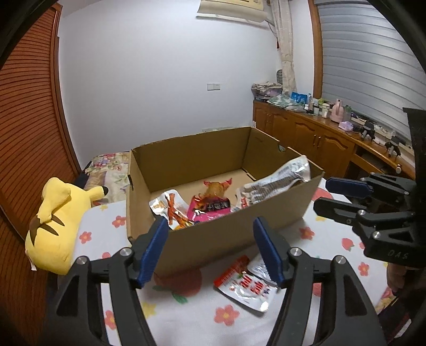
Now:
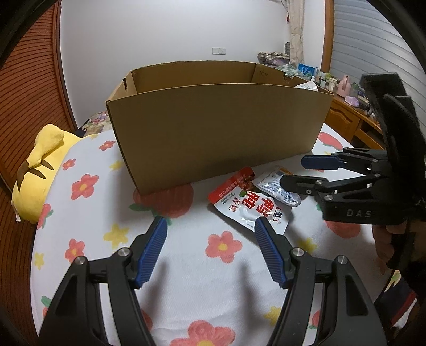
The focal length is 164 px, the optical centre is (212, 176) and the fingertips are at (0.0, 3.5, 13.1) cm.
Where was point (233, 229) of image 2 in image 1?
[233, 303]
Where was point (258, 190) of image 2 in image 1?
[251, 274]
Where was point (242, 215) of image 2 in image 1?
[239, 293]
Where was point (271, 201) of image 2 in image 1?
[261, 283]
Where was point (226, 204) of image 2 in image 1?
[227, 285]
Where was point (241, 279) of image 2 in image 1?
[239, 335]
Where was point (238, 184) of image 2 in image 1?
[235, 270]
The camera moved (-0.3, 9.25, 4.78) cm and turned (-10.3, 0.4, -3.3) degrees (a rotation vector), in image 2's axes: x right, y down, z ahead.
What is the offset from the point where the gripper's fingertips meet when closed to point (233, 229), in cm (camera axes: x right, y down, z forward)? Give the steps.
Match in image 1: (233, 303)
Lens distortion: too large to triangulate
Depth by eye ≈ 16.5 cm
Right of the camera ≈ 2.2 cm
Down from the camera ≈ 5.5 cm
Offset = (right, down, depth) - fingertips = (2.2, 5.5, 16.5) - (0.0, 3.5, 13.1) = (2.2, 2.0, 3.4) cm
Between the fingers? no
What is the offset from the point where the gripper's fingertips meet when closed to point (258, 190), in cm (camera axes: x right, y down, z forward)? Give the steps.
Match in image 1: (251, 274)
Lens distortion: too large to triangulate
Depth by eye ≈ 18.5 cm
Right of the camera ≈ 5.4 cm
Down from the camera ≈ 1.6 cm
Offset = (right, down, depth) - fingertips = (5.4, 1.6, 18.5) - (0.0, 3.5, 13.1) = (5.4, -1.9, 5.4) cm
Between the fingers? no
